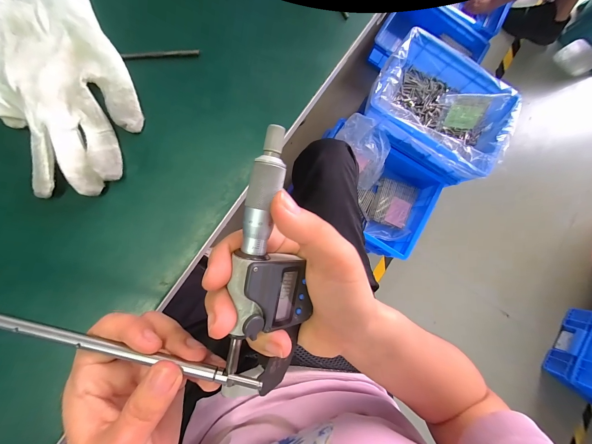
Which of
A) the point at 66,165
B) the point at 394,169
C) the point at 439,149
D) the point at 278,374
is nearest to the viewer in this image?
the point at 278,374

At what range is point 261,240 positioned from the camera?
137mm

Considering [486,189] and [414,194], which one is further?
[486,189]

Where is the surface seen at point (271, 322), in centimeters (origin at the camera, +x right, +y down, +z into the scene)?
(-1.4, 5.6, 14.1)

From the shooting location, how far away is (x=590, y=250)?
1025 millimetres

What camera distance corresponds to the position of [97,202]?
0.212 m

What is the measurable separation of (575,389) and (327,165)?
1.245m

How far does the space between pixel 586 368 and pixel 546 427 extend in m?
0.343

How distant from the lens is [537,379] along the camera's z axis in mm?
982

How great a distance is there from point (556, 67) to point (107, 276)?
1.622m

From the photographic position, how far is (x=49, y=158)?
0.654 feet

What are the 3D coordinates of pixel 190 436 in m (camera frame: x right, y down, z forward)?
(-0.122, 0.247, 0.290)

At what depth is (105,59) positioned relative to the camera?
21.2cm

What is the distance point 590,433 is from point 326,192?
55.89 inches

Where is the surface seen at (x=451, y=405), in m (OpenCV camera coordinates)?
(0.134, 0.158, 0.217)

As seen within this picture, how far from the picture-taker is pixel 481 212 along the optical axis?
1.239 meters

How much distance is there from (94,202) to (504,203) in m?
1.551

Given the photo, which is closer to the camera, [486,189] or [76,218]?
[76,218]

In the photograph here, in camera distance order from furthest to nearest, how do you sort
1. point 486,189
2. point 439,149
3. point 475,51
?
1. point 486,189
2. point 475,51
3. point 439,149

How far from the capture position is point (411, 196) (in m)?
0.871

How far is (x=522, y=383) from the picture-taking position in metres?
1.023

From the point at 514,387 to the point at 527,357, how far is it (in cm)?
14.3

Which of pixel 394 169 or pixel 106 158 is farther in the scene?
pixel 394 169
